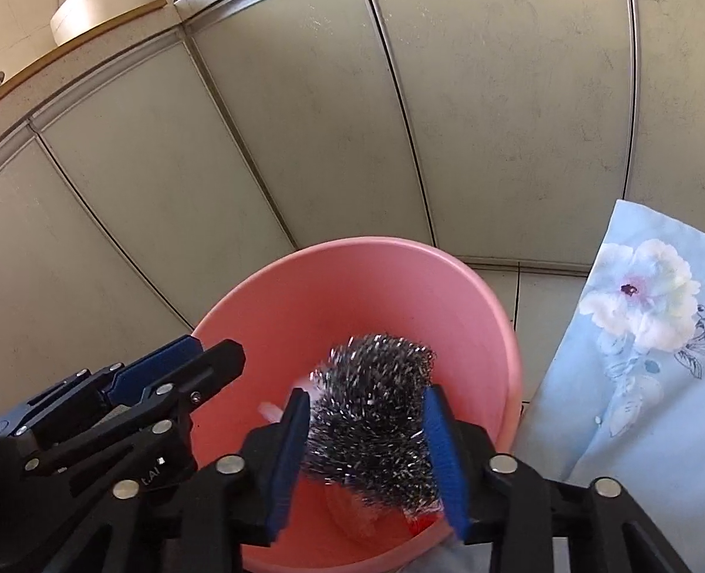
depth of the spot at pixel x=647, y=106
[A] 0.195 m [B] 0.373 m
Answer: [B]
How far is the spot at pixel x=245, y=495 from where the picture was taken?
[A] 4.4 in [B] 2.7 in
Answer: [B]
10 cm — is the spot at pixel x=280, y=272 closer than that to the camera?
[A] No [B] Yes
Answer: [A]
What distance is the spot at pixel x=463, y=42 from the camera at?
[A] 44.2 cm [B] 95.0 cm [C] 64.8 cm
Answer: [A]
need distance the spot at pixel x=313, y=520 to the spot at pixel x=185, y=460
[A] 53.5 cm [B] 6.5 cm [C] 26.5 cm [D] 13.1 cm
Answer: [C]
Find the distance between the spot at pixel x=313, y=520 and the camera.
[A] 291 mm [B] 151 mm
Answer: [A]
